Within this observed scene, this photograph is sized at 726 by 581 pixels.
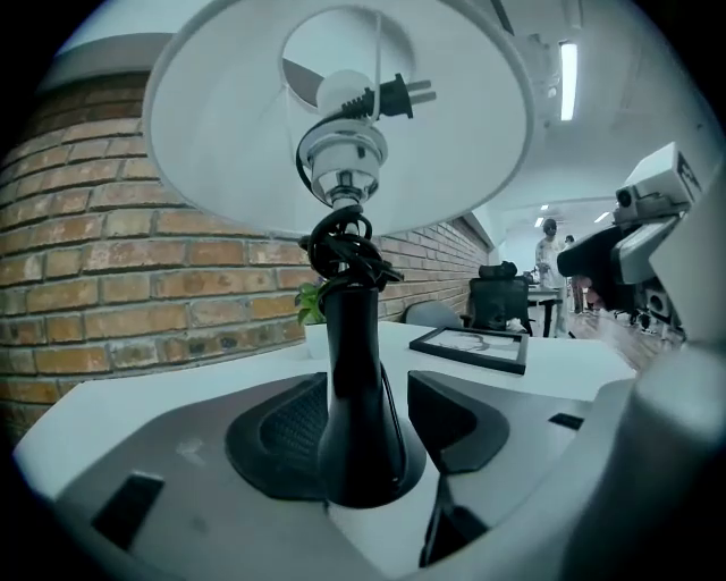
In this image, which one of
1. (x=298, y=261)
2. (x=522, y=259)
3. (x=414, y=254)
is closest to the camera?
(x=298, y=261)

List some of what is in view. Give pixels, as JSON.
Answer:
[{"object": "table lamp", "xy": [346, 339]}, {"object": "ceiling strip light", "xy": [567, 80]}]

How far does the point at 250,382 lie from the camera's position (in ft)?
0.69

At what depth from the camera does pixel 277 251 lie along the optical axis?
351mm

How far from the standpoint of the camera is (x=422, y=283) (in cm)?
80.6

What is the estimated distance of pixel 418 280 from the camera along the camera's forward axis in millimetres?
777

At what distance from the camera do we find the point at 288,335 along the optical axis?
36.3cm

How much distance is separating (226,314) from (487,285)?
170.6 cm

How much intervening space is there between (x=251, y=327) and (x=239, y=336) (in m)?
0.03

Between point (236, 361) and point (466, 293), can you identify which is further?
point (466, 293)

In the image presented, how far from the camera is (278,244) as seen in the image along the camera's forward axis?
0.35 m

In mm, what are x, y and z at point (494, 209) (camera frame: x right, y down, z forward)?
(2365, -1483, 2547)

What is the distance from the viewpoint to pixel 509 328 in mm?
1035

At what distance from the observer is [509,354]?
219 millimetres

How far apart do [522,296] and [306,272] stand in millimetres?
1580

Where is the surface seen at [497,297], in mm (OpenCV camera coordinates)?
(1108, 68, 1231)

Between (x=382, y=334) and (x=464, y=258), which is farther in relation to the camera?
(x=464, y=258)

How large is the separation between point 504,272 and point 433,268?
95.6 centimetres
